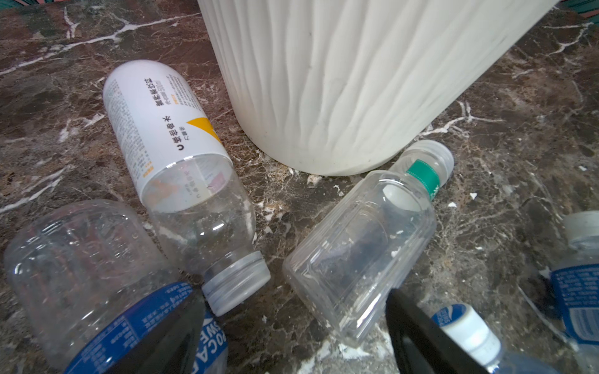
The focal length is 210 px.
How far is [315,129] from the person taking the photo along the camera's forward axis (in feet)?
0.48

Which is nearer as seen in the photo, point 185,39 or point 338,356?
point 338,356

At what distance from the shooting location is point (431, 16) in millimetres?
79

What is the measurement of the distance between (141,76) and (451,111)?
1.068 feet

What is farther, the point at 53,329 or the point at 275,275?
the point at 275,275

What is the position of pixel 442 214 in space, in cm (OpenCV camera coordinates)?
(14.3, 3.0, 20.2)

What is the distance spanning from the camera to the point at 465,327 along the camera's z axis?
0.402 feet

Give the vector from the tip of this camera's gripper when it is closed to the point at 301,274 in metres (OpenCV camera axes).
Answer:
(0.005, -0.001, 0.025)

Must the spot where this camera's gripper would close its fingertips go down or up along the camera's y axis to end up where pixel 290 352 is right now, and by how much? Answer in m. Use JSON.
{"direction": "down", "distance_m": 0.063}

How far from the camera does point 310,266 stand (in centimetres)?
11.9

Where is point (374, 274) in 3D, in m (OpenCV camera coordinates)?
(0.047, 0.051, 0.122)

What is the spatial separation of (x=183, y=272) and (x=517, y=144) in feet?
1.22

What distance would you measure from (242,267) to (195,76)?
22.9 cm

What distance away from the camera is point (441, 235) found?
0.634 ft

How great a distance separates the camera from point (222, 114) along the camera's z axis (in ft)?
0.77

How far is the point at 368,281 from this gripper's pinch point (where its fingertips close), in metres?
0.05

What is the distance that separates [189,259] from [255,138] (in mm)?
115

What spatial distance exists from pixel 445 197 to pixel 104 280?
27.1cm

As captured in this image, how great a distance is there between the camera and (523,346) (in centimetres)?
16.0

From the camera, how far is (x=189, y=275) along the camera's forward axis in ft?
0.54

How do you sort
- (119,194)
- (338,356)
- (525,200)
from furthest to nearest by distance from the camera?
(525,200) → (119,194) → (338,356)

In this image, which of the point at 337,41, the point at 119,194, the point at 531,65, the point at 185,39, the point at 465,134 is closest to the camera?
the point at 337,41

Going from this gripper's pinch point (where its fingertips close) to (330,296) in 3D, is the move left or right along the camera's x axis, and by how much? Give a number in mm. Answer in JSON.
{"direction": "right", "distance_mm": 21}

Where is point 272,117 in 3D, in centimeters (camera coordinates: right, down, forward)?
(-1.5, -4.3, 15.5)

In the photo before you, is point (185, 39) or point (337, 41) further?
point (185, 39)

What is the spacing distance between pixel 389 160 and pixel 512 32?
124 mm

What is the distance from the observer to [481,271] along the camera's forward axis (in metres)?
0.18
